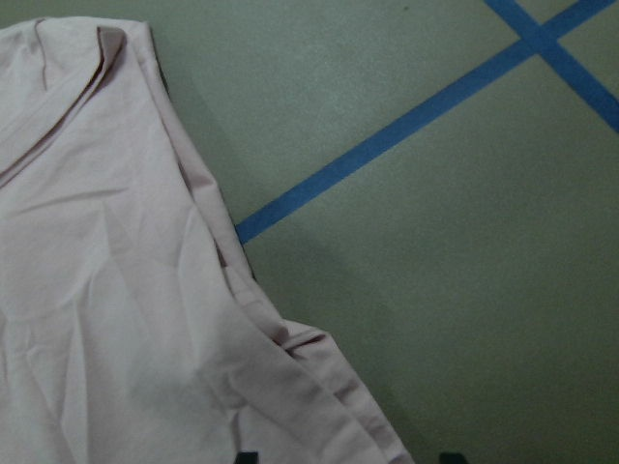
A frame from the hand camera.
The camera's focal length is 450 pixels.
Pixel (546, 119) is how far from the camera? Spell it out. nineteen centimetres
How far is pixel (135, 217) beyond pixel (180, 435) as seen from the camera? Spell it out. three centimetres
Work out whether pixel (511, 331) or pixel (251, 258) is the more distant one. pixel (251, 258)
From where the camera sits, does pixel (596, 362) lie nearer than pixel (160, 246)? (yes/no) yes
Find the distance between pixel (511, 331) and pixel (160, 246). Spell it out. fifteen centimetres
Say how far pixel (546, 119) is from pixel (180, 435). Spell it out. twenty centimetres
